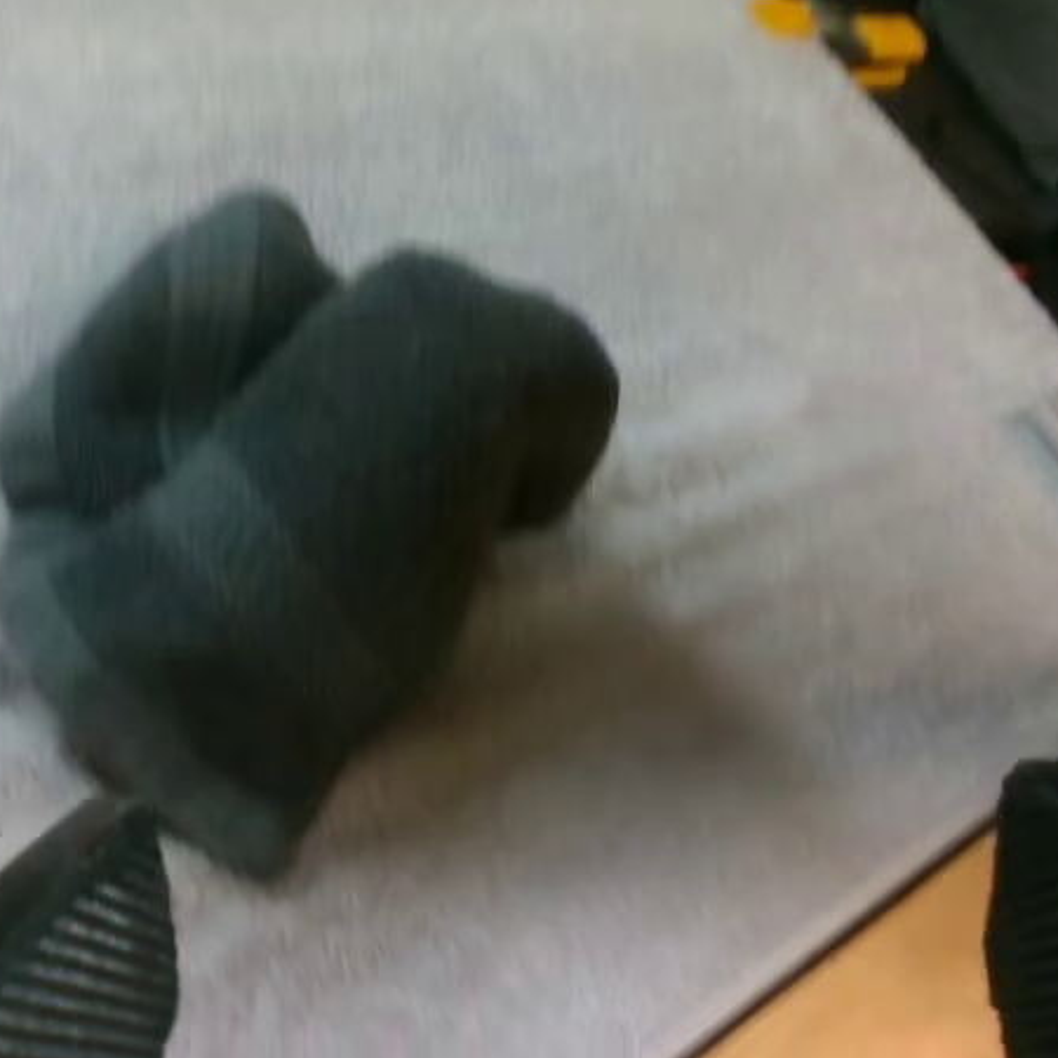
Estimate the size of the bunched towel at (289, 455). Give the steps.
True span ~ 15.9 cm
Edge pixels: (63, 742), (446, 256)
Span in the image = sqrt((446 - 63)**2 + (742 - 256)**2) = 619 px
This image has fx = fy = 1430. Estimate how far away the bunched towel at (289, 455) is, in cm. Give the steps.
Distance from the camera = focal length * true span / span in the image = 1430 * 15.9 / 619 = 36.7 cm
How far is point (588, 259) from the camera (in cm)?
57.0
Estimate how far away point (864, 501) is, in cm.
56.5
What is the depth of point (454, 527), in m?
0.367
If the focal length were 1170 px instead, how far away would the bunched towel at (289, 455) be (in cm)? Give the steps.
Distance from the camera = focal length * true span / span in the image = 1170 * 15.9 / 619 = 30.1 cm
